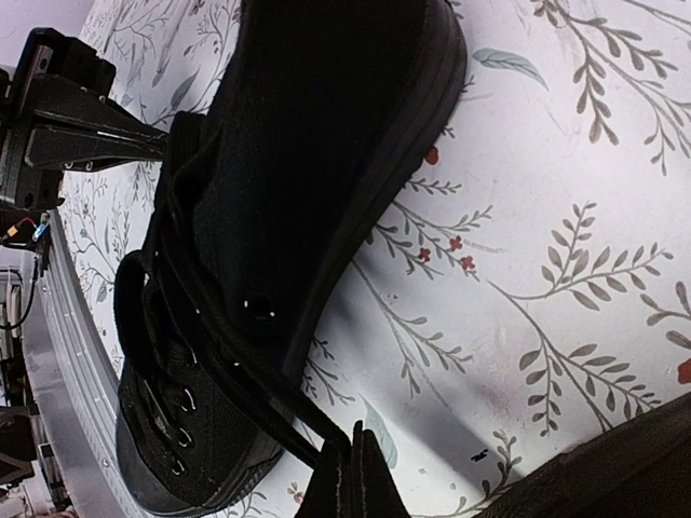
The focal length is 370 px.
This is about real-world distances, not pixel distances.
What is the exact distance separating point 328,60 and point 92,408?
1.272 ft

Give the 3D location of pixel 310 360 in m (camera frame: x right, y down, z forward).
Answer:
(-0.013, 0.037, 0.129)

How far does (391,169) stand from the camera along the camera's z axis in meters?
0.091

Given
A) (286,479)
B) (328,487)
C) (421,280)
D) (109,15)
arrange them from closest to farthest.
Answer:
(328,487), (421,280), (286,479), (109,15)

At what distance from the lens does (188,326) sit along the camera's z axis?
0.093m

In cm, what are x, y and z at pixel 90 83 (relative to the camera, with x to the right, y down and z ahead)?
(-15.6, -10.5, 16.9)

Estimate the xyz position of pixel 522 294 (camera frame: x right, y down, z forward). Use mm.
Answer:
(46, 10, 90)

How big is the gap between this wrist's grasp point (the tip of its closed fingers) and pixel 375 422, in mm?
22

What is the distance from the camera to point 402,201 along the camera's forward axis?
11.0 cm

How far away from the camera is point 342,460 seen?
0.251ft

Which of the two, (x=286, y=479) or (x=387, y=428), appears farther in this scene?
(x=286, y=479)

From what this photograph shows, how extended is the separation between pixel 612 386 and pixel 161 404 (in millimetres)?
139

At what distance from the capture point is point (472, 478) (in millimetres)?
94

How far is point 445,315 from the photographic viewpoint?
0.334 ft

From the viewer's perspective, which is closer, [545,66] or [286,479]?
[545,66]

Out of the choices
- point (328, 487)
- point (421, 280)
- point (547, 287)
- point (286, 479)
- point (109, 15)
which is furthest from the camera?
point (109, 15)

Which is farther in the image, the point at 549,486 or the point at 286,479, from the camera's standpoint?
the point at 286,479

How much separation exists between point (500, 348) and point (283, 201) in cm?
6.8

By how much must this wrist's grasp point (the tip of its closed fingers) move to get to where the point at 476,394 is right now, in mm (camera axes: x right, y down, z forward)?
(35, -13, 2)

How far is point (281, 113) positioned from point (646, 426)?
108 mm

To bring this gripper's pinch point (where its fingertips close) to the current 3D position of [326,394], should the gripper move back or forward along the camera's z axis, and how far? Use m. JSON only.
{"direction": "forward", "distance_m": 0.032}

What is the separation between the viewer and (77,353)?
31.1 centimetres

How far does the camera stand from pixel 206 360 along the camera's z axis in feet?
0.303

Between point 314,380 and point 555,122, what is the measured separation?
0.114 metres

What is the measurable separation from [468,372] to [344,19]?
0.093 metres

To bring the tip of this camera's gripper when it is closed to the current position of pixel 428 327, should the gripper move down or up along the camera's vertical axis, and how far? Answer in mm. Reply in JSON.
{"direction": "up", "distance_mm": 32}

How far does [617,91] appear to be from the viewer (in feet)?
0.240
